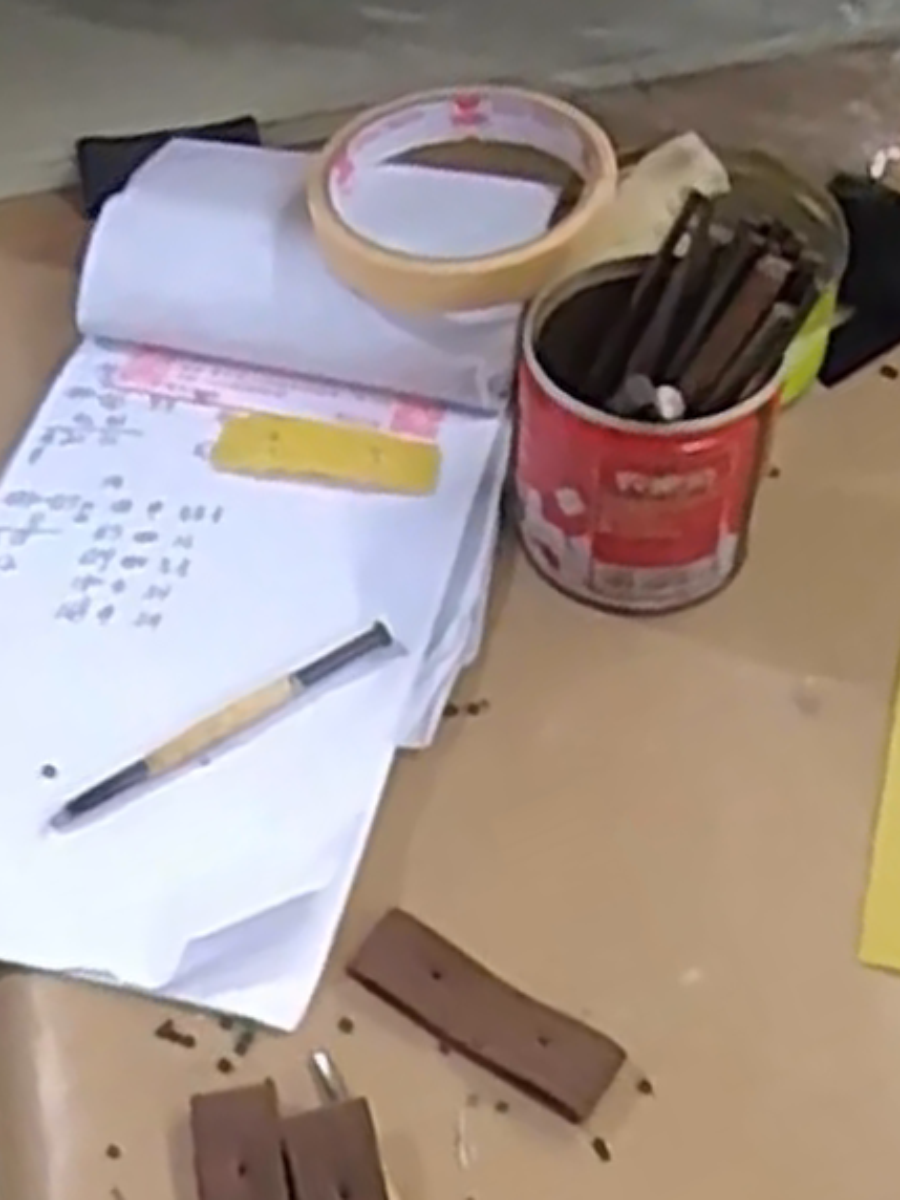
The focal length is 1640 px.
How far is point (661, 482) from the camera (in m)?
0.389
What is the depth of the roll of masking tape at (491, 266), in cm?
47.5
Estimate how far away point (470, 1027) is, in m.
0.360
